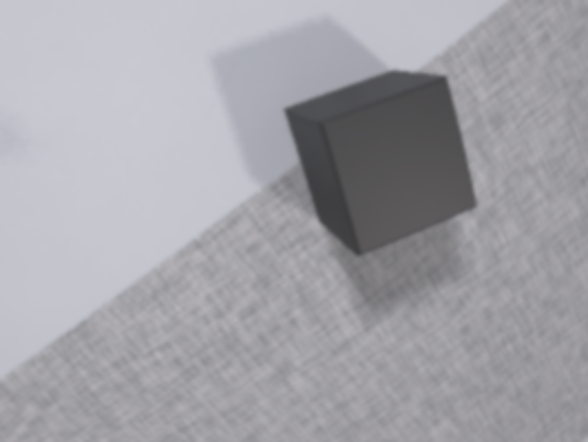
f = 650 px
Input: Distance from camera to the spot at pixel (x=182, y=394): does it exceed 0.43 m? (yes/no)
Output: No
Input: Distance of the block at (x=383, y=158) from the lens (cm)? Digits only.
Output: 23.3
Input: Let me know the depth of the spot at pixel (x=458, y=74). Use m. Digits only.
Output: 0.290
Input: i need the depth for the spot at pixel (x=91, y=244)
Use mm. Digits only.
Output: 268
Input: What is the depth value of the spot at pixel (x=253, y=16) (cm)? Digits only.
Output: 26.0
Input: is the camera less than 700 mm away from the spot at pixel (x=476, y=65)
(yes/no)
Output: Yes
